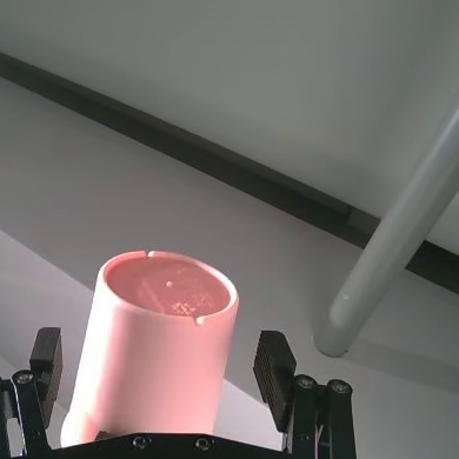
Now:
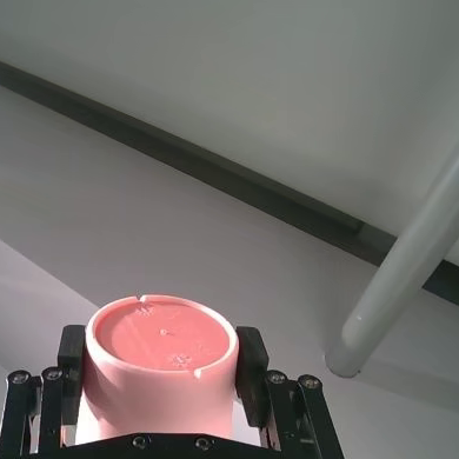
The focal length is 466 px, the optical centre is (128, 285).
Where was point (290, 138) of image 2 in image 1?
[279, 125]
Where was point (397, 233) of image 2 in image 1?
[381, 215]
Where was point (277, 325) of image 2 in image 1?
[267, 307]
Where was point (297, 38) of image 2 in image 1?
[286, 26]
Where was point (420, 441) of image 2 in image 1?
[404, 416]
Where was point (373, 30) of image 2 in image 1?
[360, 17]
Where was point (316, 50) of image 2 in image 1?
[304, 37]
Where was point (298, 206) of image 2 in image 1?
[288, 193]
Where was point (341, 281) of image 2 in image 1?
[330, 265]
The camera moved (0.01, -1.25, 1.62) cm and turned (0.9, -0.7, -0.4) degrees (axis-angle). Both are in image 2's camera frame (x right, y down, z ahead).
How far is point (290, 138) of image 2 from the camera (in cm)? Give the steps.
Match in image 1: (279, 125)
Lens distortion: small
With the camera's turn undone = (279, 125) rotated by (-0.9, 0.7, 0.4) degrees = (286, 134)
Parallax in x = 286 − 290 = -4 px, too small to triangulate
Depth by eye ≈ 71.5 cm
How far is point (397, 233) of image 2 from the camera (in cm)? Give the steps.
Match in image 1: (381, 215)
Lens distortion: small
With the camera's turn undone = (381, 215) rotated by (-0.9, 0.7, 0.4) degrees = (388, 224)
Parallax in x = 388 − 397 = -9 px, too small to triangulate
Depth by eye ≈ 72.3 cm
